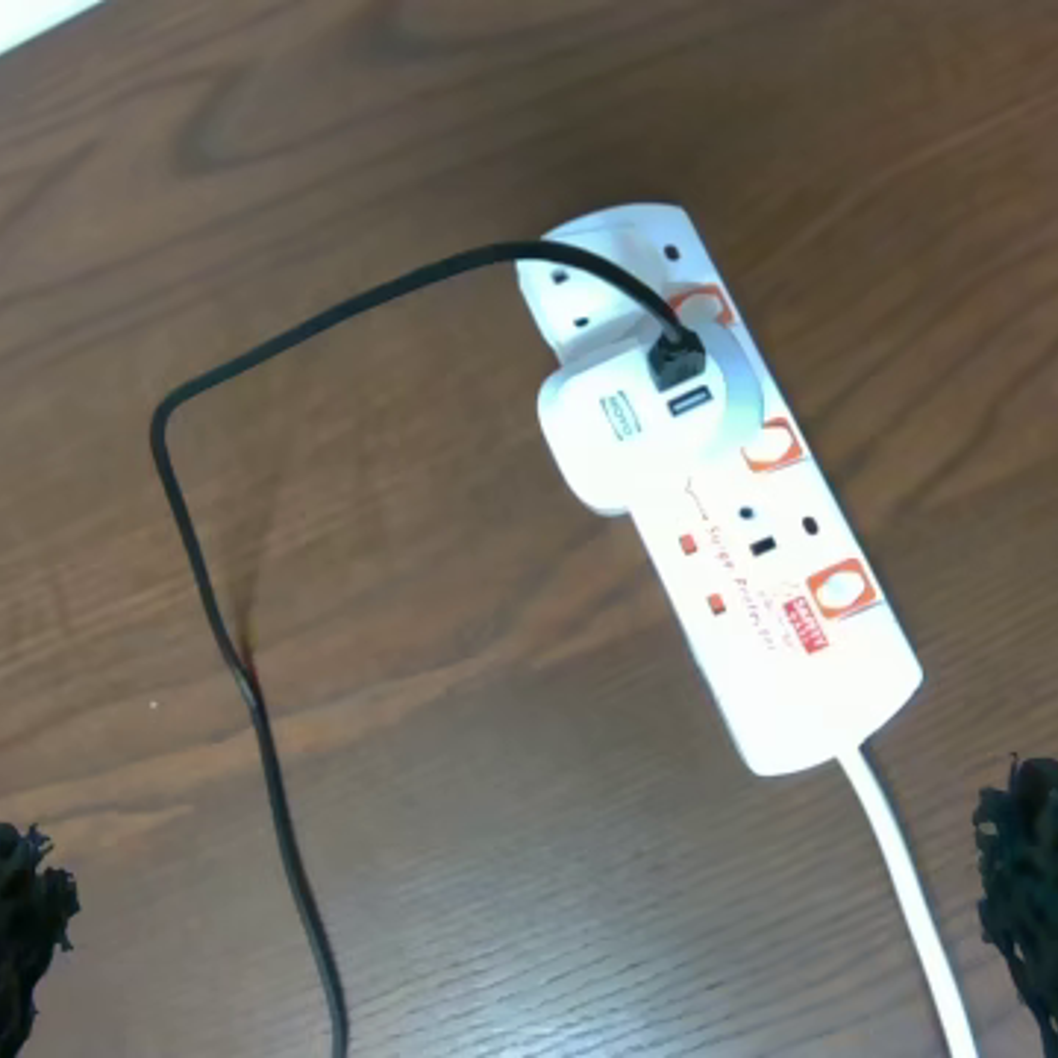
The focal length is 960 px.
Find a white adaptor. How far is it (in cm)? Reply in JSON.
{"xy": [680, 442], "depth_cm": 30.1}
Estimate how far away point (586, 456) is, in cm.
30.4
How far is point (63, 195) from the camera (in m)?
0.418
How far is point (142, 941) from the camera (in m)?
0.364
